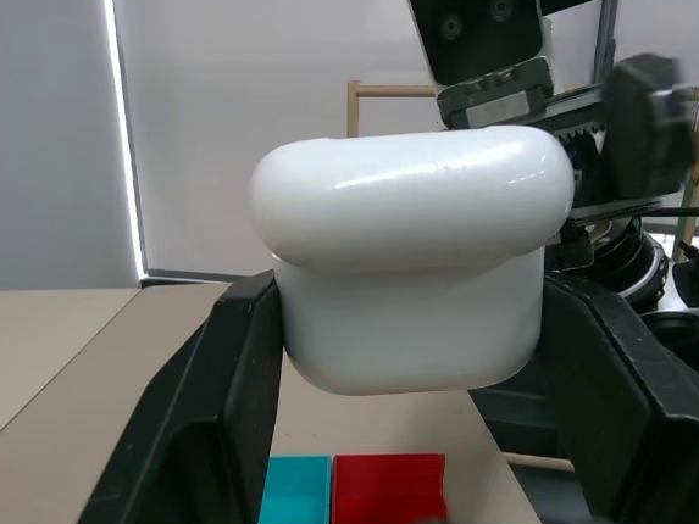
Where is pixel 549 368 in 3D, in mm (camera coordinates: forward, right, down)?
(88, 37, 20)

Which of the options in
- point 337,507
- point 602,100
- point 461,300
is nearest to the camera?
point 461,300

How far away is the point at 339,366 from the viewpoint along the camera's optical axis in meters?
0.090

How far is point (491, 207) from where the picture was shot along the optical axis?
0.236 feet

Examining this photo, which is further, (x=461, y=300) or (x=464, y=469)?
(x=464, y=469)

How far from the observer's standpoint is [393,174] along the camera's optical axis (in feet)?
0.241

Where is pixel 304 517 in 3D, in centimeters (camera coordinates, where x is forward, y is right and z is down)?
(29.1, -2.7, 15.6)

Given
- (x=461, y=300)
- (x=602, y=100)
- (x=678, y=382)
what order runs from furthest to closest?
(x=602, y=100)
(x=461, y=300)
(x=678, y=382)

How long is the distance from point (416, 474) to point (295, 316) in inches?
10.47

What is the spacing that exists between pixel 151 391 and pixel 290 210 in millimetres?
32

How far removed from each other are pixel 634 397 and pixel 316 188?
0.053 metres

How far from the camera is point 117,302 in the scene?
2.272 feet

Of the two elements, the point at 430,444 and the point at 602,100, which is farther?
the point at 430,444

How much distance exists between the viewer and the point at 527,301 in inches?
3.40

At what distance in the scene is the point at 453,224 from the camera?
2.86 inches

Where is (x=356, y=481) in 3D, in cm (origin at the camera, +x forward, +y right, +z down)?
(31.3, 0.5, 14.4)

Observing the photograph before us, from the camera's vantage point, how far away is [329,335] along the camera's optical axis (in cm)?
8.8

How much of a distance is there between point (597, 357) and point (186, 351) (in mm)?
60

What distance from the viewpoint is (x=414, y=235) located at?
0.074m

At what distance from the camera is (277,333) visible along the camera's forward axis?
9.2 centimetres

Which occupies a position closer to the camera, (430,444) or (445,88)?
(445,88)

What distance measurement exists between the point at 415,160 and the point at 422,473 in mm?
289
